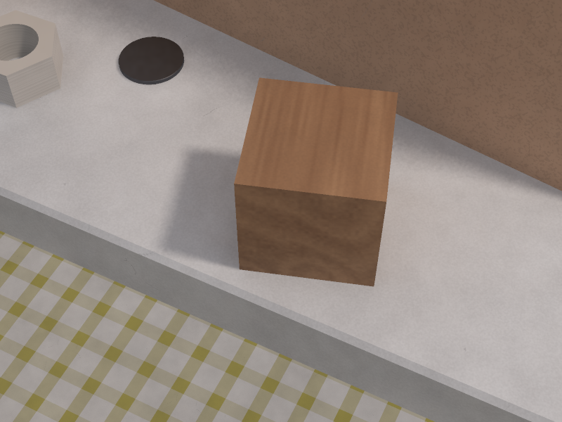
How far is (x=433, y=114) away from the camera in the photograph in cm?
33.7

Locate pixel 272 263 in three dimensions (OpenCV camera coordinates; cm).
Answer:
(-0.3, 1.7, 29.9)

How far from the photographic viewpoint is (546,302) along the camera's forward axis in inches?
11.70

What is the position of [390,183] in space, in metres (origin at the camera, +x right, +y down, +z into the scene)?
(0.039, -0.010, 0.327)

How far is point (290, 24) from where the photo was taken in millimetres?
349

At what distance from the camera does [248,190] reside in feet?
0.888

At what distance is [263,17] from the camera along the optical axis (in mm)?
355

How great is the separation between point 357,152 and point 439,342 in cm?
6.6

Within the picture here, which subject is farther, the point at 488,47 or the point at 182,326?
the point at 182,326

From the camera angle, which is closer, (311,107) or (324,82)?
(311,107)

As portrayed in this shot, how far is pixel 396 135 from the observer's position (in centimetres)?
34.2

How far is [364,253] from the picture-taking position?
287 millimetres

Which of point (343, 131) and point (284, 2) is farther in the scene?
point (284, 2)

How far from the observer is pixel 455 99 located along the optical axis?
0.325 metres

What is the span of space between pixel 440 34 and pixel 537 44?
35 millimetres

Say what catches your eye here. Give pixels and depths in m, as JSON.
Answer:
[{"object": "block", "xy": [315, 181], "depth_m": 0.270}]

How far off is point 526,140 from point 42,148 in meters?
0.174

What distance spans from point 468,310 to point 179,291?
0.322 ft
